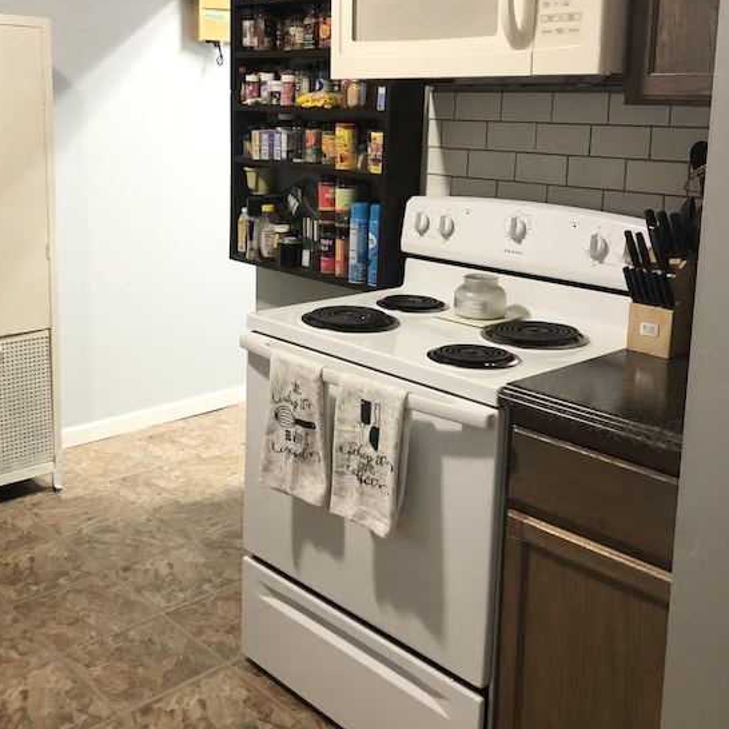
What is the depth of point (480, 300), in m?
2.201
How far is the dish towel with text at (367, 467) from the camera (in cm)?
187.6
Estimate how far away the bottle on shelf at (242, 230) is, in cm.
301.4
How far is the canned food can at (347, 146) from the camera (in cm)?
263.1
